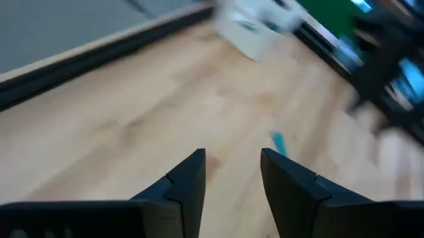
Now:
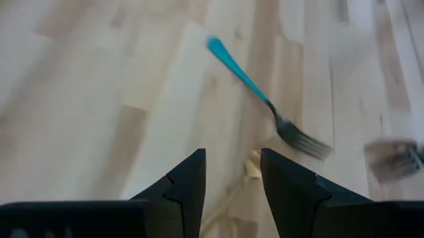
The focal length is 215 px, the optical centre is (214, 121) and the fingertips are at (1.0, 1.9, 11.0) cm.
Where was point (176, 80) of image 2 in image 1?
[245, 149]
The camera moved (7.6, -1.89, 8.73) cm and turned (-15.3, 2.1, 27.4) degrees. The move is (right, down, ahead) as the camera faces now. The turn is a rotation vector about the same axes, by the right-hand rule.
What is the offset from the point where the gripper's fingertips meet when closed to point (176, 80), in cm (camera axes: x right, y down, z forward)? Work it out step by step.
Match in image 1: (245, 149)
Lens distortion: small
Without the rotation = (245, 149) rotated by (15.3, -2.1, -27.4) degrees = (233, 78)
Parallax in x = 233 - 176 = 57 px
Pixels from centre = 233 - 214 = 19 px
Depth = (focal length * move right - pixels from centre * move ahead) / parallax = (215 * 7.6 - 19 * 8.73) / 57 = (1634 - 165.87) / 57 = 1468.13 / 57 = 25.8 cm
Right of the camera = (x - centre x) * depth / focal length = (176 - 214) * 25.8 / 215 = -4.6 cm
Down from the camera = (y - centre y) * depth / focal length = (80 - 121) * 25.8 / 215 = -4.9 cm
Offset = (right, down, depth) - fingertips = (-4.6, -4.9, 25.8) - (1.0, 1.9, 11.0) = (-5.6, -6.8, 14.8) cm
Between the fingers? no
